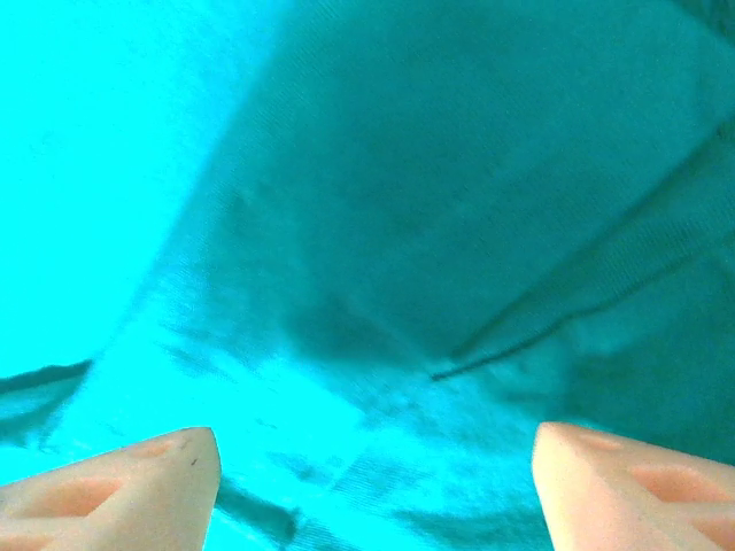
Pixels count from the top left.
sensor-to-point at column 244, row 124 distance	120 millimeters
extra depth of the point at column 349, row 200 over the point at column 631, row 77	26 millimeters
depth to the point at column 571, row 494	78 millimeters
the point at column 320, row 249 distance from lens	120 millimeters
nearest to cam (the point at column 55, row 317|the point at column 134, row 367)	the point at column 134, row 367
